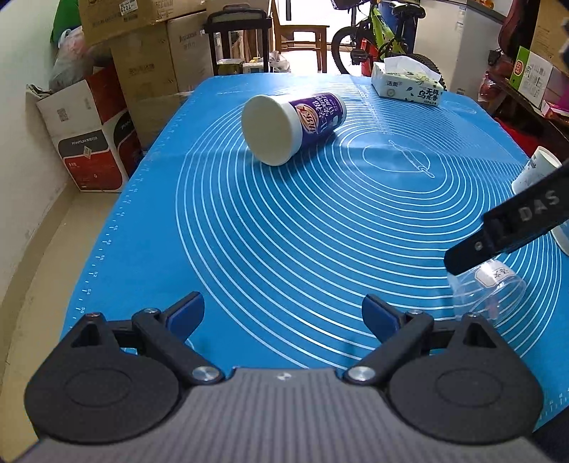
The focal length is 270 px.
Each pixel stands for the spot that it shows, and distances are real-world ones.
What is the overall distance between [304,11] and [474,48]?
2.13 meters

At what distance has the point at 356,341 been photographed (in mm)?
176

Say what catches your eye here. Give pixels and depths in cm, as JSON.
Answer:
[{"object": "bicycle", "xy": [376, 32], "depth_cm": 100.0}]

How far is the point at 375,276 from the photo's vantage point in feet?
0.69

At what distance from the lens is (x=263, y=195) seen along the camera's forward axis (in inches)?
10.71

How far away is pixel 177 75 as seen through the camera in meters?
0.67

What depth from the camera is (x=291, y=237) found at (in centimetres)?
23.7

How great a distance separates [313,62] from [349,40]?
0.48 m

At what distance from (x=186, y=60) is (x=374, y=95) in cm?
61.1

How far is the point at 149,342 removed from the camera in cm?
7.3

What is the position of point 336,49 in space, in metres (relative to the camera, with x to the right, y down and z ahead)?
(0.340, -1.214, 1.433)

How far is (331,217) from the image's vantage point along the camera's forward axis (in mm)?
252

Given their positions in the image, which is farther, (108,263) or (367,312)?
(108,263)

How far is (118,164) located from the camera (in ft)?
2.82

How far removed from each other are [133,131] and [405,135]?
3.159 feet

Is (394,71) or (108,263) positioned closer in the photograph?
(108,263)

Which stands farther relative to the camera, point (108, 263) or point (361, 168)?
point (361, 168)

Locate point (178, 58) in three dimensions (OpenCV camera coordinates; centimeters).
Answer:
(-33.1, -53.6, 64.3)
